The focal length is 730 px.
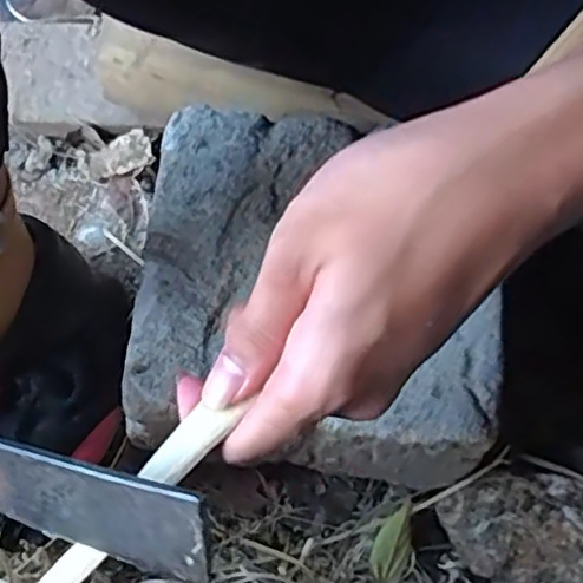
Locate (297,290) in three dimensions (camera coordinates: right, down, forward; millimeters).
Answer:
(1, 1, 236)

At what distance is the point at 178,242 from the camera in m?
0.41

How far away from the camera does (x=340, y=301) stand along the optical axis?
8.85 inches

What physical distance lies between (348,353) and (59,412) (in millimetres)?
249

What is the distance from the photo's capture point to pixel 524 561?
423mm

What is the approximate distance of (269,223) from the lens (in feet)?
1.41

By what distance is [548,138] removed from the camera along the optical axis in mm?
225

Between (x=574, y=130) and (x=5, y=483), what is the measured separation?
0.670 ft

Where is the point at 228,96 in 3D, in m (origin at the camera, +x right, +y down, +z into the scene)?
(-0.044, -0.118, 0.494)

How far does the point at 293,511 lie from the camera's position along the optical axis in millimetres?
449

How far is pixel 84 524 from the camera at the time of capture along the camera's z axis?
232 millimetres

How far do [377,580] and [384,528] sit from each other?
0.03 metres

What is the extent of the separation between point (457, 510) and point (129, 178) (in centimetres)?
31.5

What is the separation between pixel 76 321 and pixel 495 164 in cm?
29.7

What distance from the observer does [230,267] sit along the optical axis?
0.41 meters

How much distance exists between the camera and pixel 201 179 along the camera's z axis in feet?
1.43

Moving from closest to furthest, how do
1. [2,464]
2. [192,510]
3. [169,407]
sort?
1. [192,510]
2. [2,464]
3. [169,407]

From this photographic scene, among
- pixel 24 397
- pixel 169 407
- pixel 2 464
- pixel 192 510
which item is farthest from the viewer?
pixel 24 397

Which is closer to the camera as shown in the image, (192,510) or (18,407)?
(192,510)

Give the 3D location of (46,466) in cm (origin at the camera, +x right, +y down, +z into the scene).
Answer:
(-8.1, 5.8, 22.9)

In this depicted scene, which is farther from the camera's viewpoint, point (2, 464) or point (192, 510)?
point (2, 464)

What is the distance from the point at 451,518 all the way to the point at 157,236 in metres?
0.24

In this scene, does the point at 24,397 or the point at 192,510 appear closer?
the point at 192,510
